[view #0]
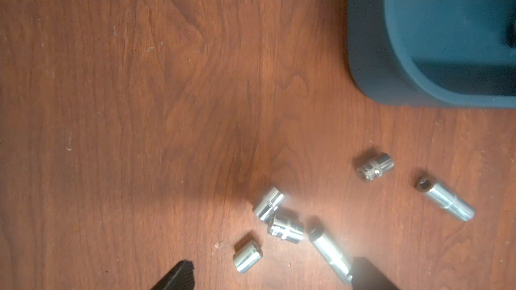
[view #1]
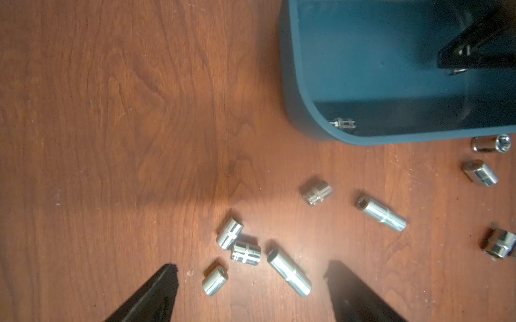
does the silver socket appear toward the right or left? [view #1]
right

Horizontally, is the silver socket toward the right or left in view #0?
right

